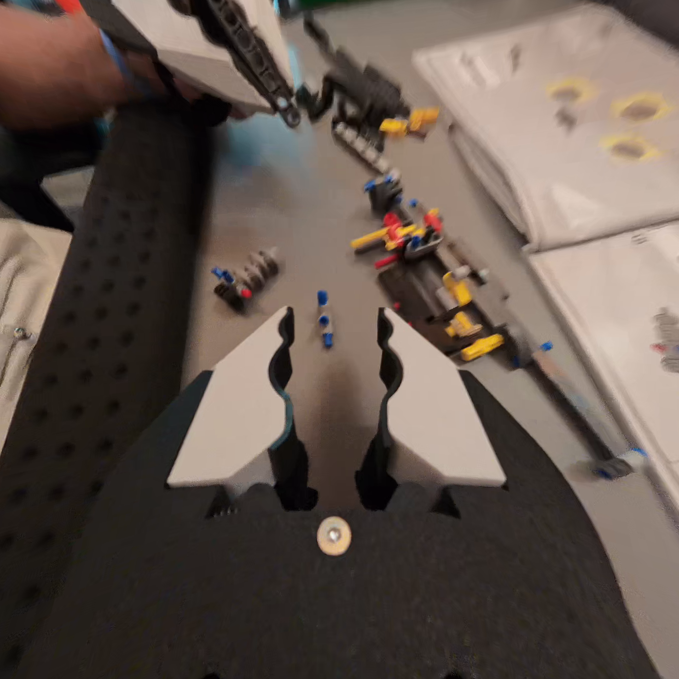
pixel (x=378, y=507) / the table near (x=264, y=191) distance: 25.2 cm
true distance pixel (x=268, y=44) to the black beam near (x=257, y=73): 1.5 cm
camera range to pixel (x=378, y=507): 15.1 cm
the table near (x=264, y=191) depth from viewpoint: 24.6 cm
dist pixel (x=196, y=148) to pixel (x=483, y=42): 30.3 cm
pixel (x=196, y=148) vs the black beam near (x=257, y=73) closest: the black beam near (x=257, y=73)
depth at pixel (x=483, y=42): 28.6 cm
